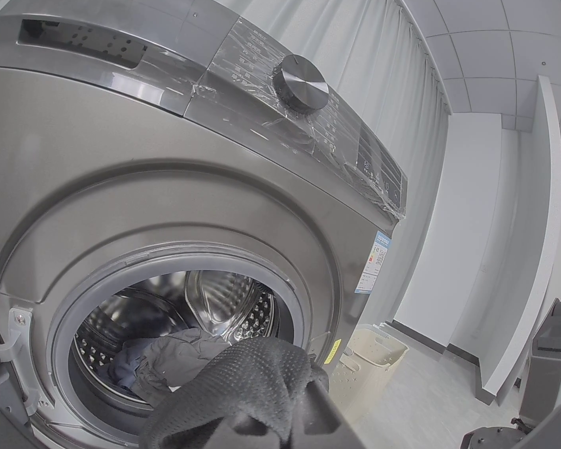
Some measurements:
Looking at the point at column 151, row 234 and the point at column 138, row 404, the camera sits closer to the point at column 151, row 234.
Measured in 3D, the distance from the point at column 176, row 287 to the point at column 333, row 167 is 41.6cm.
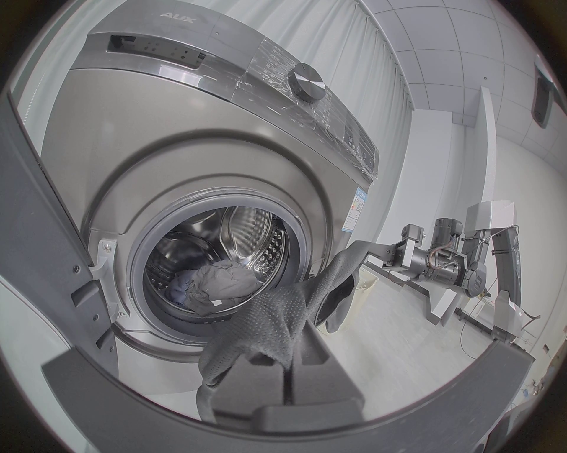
Looking at the point at column 202, row 251 and the point at column 200, row 171, the camera sits closer to the point at column 200, row 171.
Measured in 3D, the distance from the point at column 327, row 197 to the point at column 182, row 154 is 24.0cm.
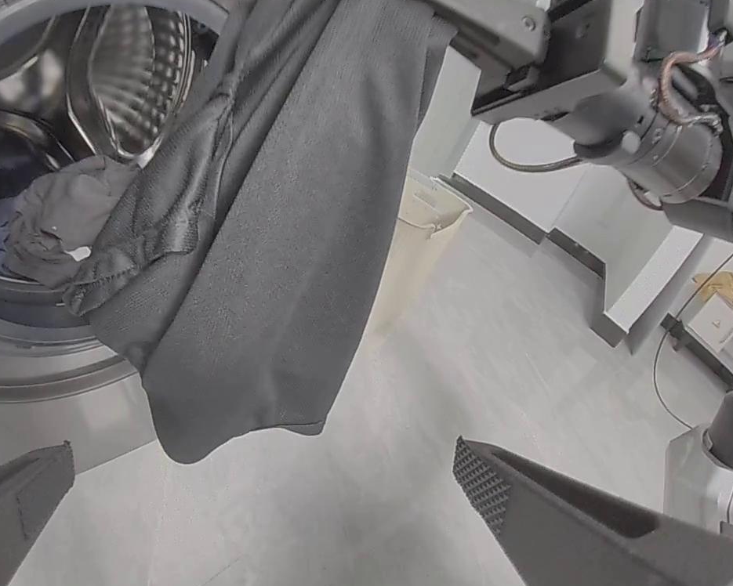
Looking at the point at column 568, row 391 and the point at column 601, row 57, the camera sits closer to the point at column 601, row 57.
Measured in 3D, the distance from the point at column 329, row 551 to the point at column 568, row 391 is 99.7cm.
